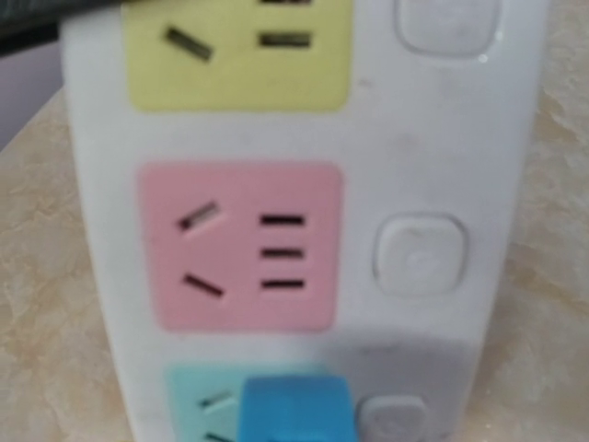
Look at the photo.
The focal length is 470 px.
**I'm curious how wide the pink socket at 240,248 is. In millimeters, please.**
33 mm

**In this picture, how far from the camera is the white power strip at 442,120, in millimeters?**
71 mm

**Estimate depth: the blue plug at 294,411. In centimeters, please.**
6.9 cm

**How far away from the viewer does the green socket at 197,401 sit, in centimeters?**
9.3 cm

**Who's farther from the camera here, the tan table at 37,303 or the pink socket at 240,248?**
the tan table

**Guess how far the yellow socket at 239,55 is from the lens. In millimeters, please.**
66 mm

